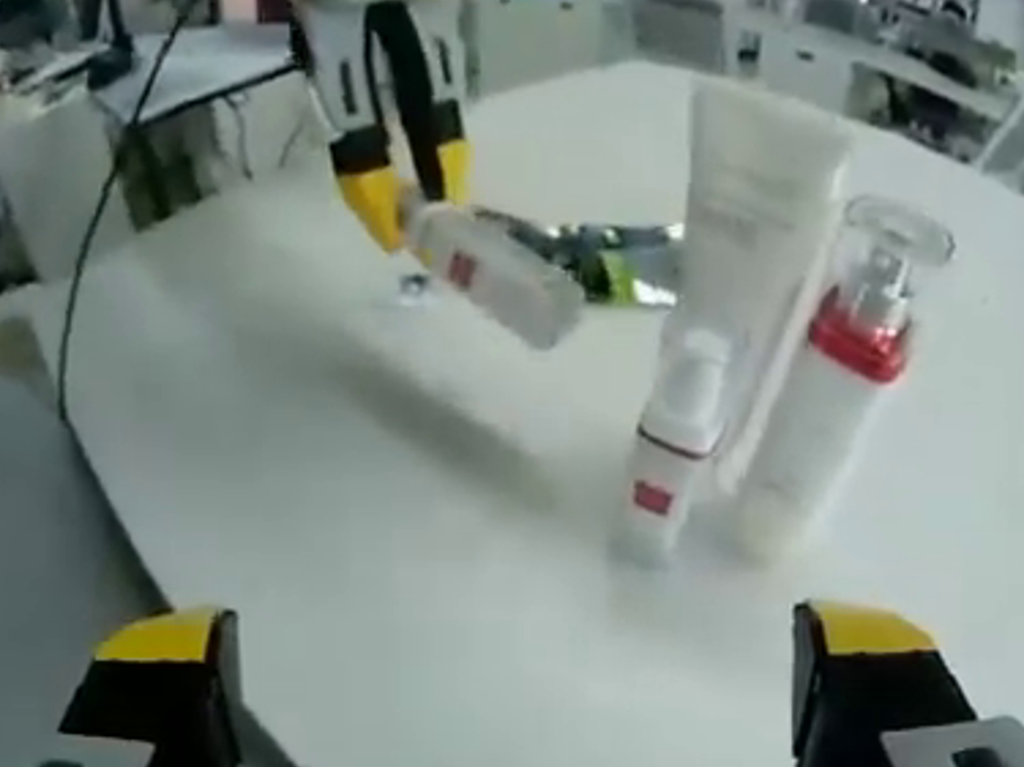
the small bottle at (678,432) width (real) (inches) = 1.0
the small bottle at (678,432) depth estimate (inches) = 7.5
